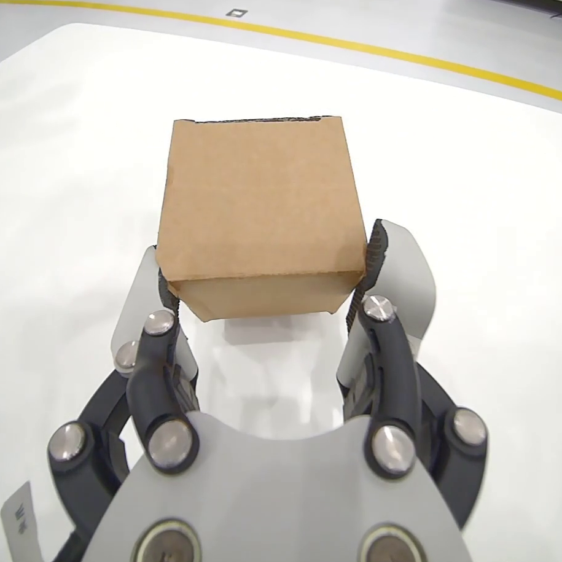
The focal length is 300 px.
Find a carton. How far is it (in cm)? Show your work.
Pixel: (260, 202)
Opposite edges: (159, 221), (361, 216)
Size in pixels = √((361 - 159)² + (221 - 216)²) = 202 px
True size ≈ 8.3 cm
Distance = focal length · true size / size in pixels = 300 · 8.3 / 202 = 12.3 cm
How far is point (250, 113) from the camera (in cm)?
33.4
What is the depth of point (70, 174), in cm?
29.4
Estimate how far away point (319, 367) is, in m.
0.190
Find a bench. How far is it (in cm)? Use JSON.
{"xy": [31, 177], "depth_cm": 29.5}
